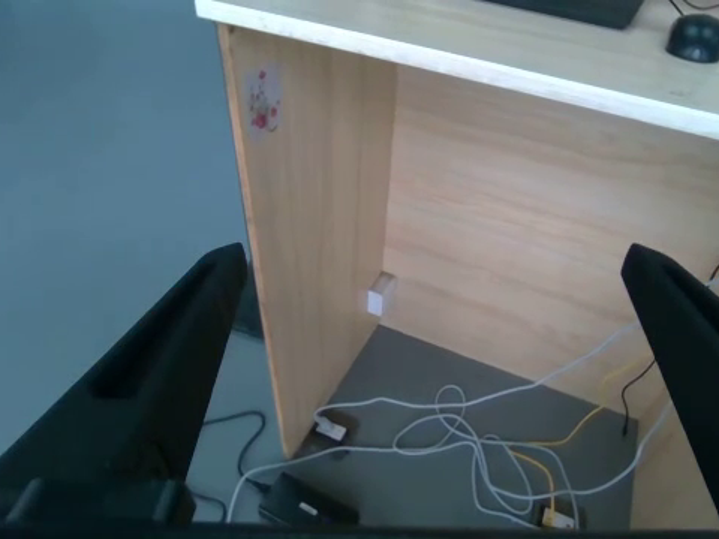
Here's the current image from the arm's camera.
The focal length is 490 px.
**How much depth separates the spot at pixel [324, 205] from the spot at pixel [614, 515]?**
20.7 centimeters

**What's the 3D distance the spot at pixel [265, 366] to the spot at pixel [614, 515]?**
91.9 centimeters

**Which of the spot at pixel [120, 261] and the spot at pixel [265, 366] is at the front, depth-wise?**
the spot at pixel [265, 366]

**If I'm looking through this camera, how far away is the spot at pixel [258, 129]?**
59.8 centimeters

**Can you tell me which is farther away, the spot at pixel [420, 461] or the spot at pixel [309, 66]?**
the spot at pixel [420, 461]

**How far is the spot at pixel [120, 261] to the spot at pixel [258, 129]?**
120.3 centimeters

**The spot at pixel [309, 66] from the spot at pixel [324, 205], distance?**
24.5 centimeters

